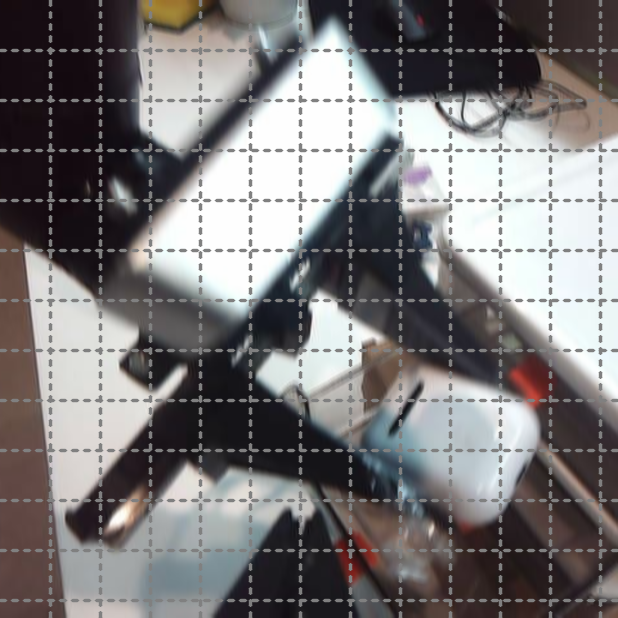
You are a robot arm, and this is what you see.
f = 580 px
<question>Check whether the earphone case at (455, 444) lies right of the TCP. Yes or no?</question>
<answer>Yes</answer>
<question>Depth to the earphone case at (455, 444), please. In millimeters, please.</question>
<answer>About 179 mm</answer>
